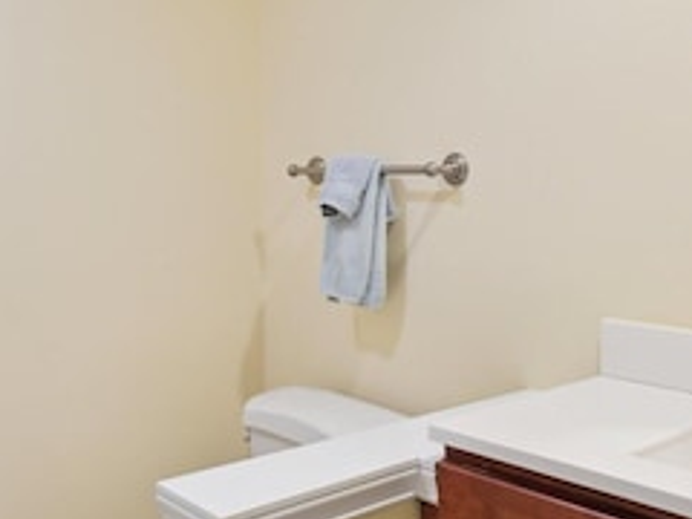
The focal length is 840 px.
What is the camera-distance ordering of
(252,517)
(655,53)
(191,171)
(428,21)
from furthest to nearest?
(191,171) → (428,21) → (655,53) → (252,517)

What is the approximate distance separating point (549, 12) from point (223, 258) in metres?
1.15

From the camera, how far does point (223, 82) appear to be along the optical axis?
2.34 m

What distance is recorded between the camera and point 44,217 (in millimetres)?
2009

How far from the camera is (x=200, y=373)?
2360 millimetres

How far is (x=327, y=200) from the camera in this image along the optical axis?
2.04m

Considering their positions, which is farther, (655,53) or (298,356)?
(298,356)

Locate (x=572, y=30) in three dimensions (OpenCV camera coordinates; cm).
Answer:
(45, -46, 166)

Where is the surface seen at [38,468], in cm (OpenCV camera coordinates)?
(-74, 49, 204)

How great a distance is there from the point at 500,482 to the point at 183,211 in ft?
4.29

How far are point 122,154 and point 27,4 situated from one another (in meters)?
0.43

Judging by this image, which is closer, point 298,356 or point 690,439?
point 690,439

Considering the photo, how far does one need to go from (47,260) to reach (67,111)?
0.37m

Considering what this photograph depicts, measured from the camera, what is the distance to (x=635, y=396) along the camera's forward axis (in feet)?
4.97

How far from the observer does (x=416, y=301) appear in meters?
2.02

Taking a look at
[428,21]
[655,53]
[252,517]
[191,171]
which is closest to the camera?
[252,517]

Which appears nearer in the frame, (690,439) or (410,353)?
(690,439)

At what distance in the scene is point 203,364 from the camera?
93.1 inches

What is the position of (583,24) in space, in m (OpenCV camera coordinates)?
(0.47, -0.47, 1.65)

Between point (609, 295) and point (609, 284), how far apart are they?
0.02m

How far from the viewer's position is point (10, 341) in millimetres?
1969

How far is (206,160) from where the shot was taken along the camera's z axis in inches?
91.5

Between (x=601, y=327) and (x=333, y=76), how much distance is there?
967mm
